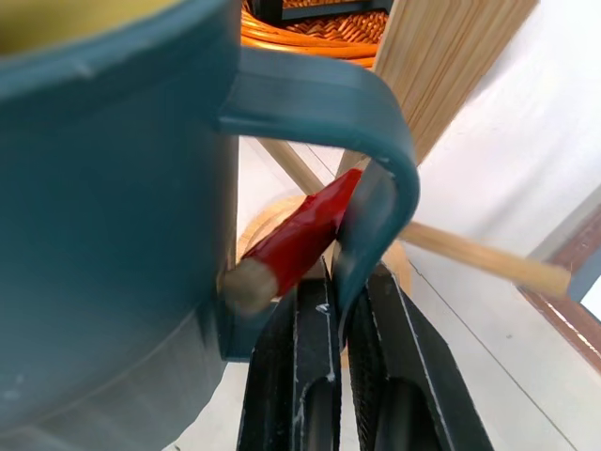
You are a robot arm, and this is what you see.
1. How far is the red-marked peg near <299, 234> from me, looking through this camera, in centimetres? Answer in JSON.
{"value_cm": 7.7}
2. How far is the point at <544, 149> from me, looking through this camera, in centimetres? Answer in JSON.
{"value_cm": 29.9}
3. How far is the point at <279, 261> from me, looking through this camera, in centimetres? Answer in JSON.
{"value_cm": 7.5}
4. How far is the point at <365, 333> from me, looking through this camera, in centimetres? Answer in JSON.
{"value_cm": 6.8}
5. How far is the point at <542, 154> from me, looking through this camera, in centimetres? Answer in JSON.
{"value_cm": 29.7}
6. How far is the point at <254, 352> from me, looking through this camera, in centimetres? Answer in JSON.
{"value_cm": 6.6}
